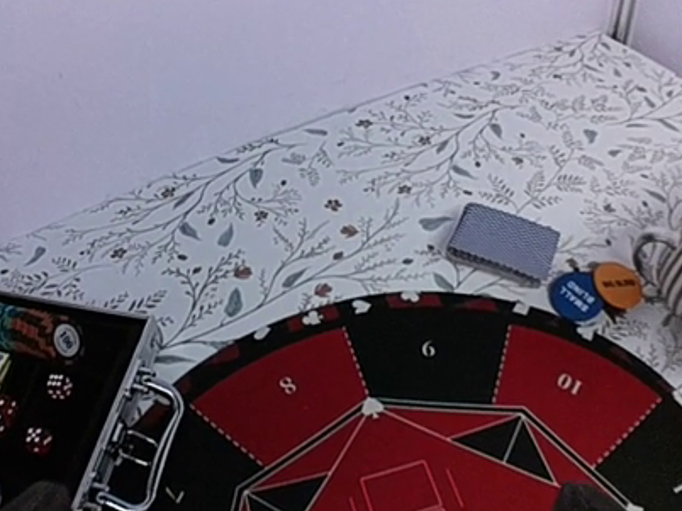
Give me the range from the camera to point (297, 158). Use centimetres. Tell me briefly. -> About 61.2 cm from the camera.
Give me the range from the camera to point (679, 67). Use centimetres. Tell me briefly. -> About 80.4 cm from the camera.
Give me the range from the camera to point (56, 443). Use centimetres. Tell me briefly. -> About 37.5 cm from the camera.
Give me the range from the camera to point (501, 53). Use centimetres. Tell me briefly. -> About 76.5 cm from the camera.
Give me the range from the camera to point (190, 345). Use centimetres. Tell me briefly. -> About 44.9 cm from the camera.
Give me the range from the camera to point (638, 247). Use centimetres. Tell me briefly. -> About 45.8 cm from the camera.
Point (503, 216) and point (679, 67): distance in centimetres? Answer in a sentence. -> The distance is about 57.6 cm.
